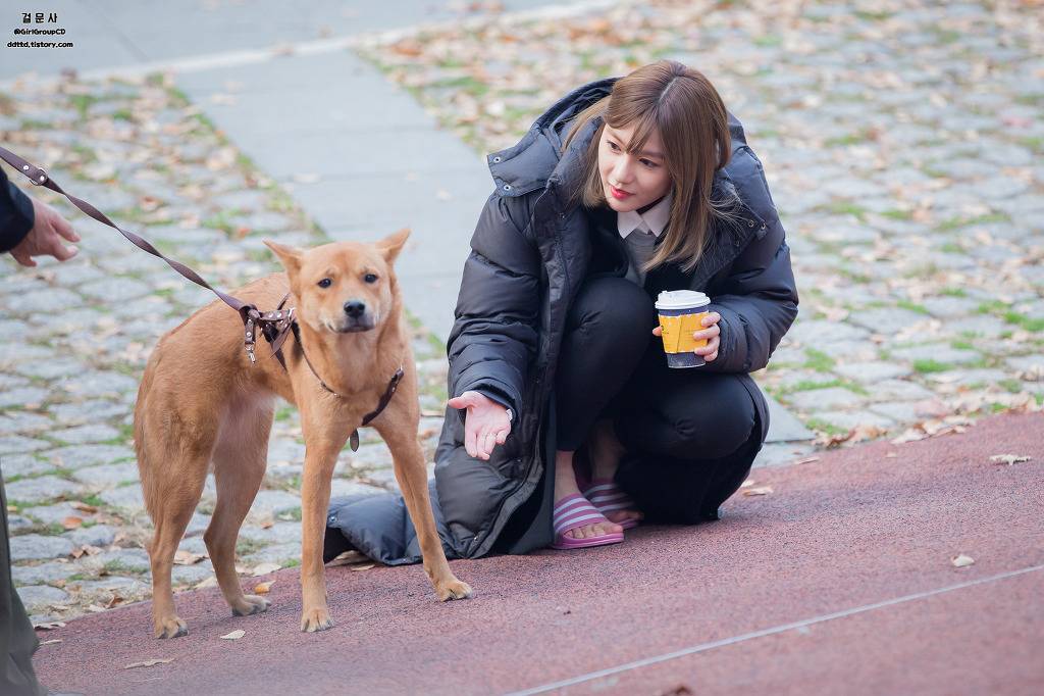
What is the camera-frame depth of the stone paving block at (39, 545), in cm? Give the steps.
Edge pixels: (11, 547), (74, 547)
Actual span parallel to the image plane: about 23.7 cm
Apparent span = 74 - 11 = 63 px
Focal length: about 2390 px
Distance from the camera = focal length * actual span / apparent span = 2390 * 23.7 / 63 = 899.1 cm
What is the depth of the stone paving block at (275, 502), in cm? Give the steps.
Edge pixels: (252, 506), (300, 506)
Actual span parallel to the image plane: about 19.7 cm
Apparent span = 300 - 252 = 48 px
Distance from the camera = focal length * actual span / apparent span = 2390 * 19.7 / 48 = 980.9 cm
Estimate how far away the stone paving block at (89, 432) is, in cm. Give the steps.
Edge pixels: (50, 436), (119, 431)
Actual span parallel to the image plane: about 31.2 cm
Apparent span = sqrt((119 - 50)^2 + (436 - 431)^2) = 69 px
Distance from the camera = focal length * actual span / apparent span = 2390 * 31.2 / 69 = 1080.7 cm
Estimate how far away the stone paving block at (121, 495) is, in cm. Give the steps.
Edge pixels: (99, 497), (142, 497)
Actual span parallel to the image plane: about 17.3 cm
Apparent span = 142 - 99 = 43 px
Distance from the camera = focal length * actual span / apparent span = 2390 * 17.3 / 43 = 961.6 cm
